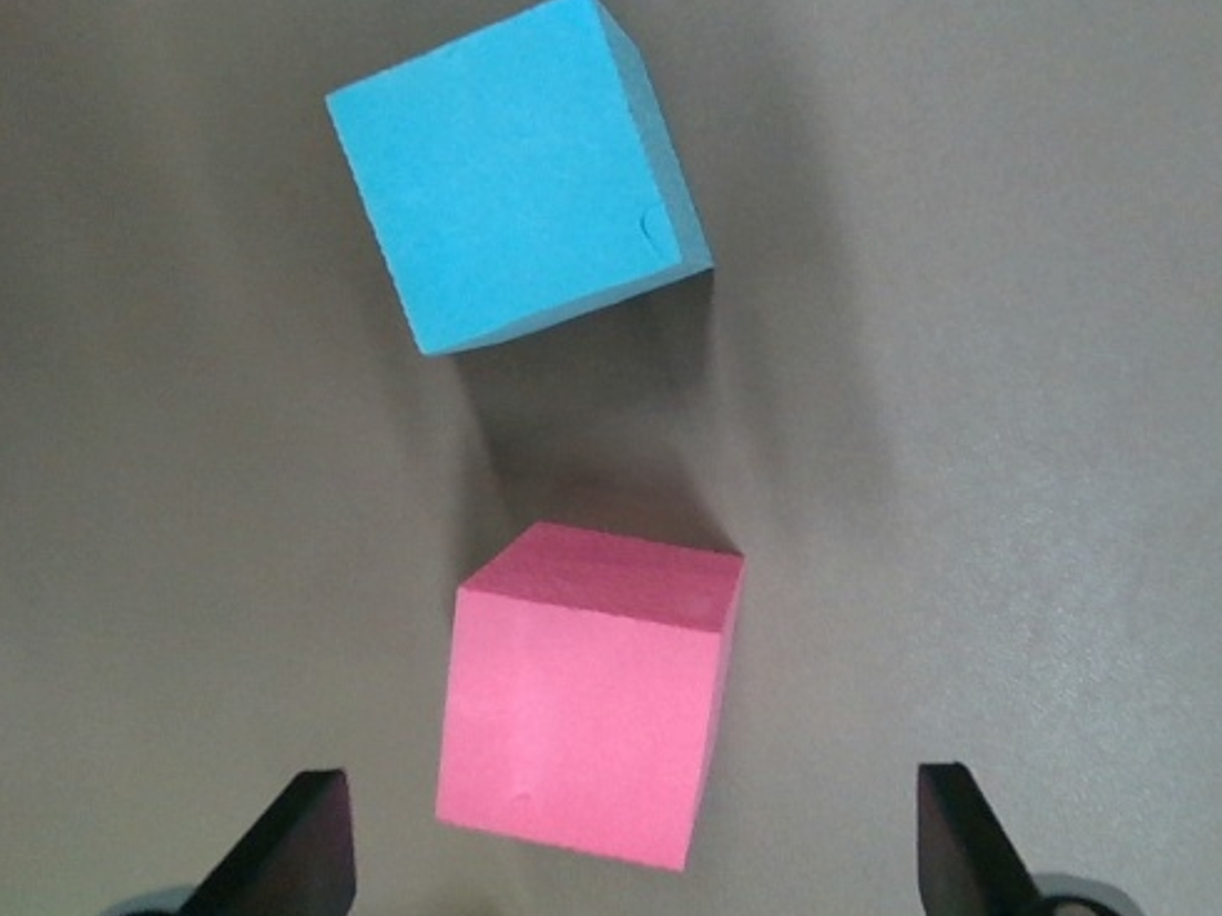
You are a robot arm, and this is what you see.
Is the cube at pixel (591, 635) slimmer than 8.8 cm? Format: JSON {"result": true}
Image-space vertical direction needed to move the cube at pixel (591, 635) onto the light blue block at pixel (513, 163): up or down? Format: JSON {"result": "up"}
